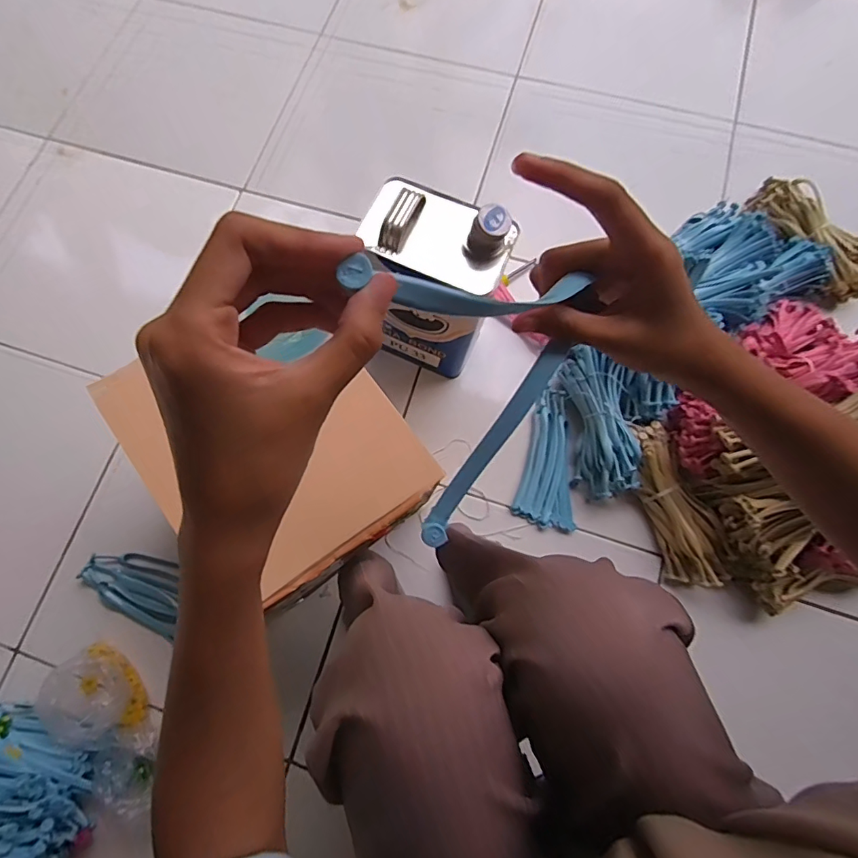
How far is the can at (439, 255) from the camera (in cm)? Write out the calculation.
Edges: (454, 197), (388, 352)
Real size: about 22.0 cm
Apparent size = sqrt((454 - 388)^2 + (352 - 197)^2) = 168 px
Focal length: about 490 px
Depth = focal length * real size / apparent size = 490 * 22.0 / 168 = 64.2 cm
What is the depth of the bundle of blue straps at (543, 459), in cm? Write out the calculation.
Edges: (549, 386), (557, 530)
Real size: about 21.0 cm
Apparent size = sqrt((557 - 549)^2 + (530 - 386)^2) = 144 px
Depth = focal length * real size / apparent size = 490 * 21.0 / 144 = 71.5 cm
